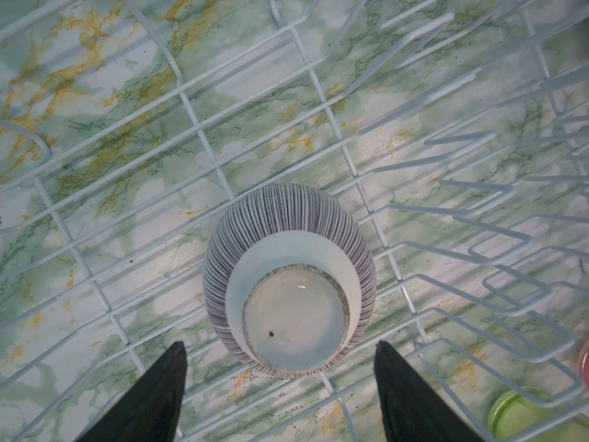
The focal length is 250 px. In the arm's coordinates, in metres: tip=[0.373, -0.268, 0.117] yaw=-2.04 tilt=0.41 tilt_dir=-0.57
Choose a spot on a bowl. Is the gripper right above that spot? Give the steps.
Bowl: at (289, 281)
Spot straight below the gripper: (274, 325)
Offset right in the image ≈ 0.007 m
Offset up in the image ≈ 0.019 m
Image right, in the arm's axes = (cos(yaw), sin(yaw)) = (cos(-2.04), sin(-2.04)) = (-0.452, -0.892)
Image up, in the arm's axes = (-sin(yaw), cos(yaw)) = (0.892, -0.452)
Move = offset right · image right + offset up · image up = 0.007 · (-0.452, -0.892) + 0.019 · (0.892, -0.452) = (0.014, -0.015) m
Goal = tip + move = (0.373, -0.268) + (0.014, -0.015) = (0.387, -0.283) m
Length of the move = √(0.014² + (-0.015)²) = 0.021 m
Lined up (within 0.02 m)? 0.021 ≥ 0.02, so no
